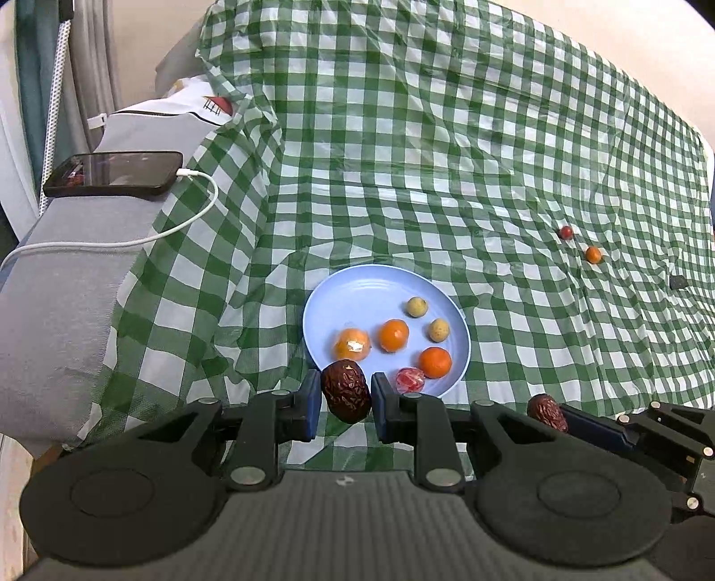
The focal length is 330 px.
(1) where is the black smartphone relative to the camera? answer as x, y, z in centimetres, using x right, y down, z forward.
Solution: [-21.2, -12.6, 27.4]
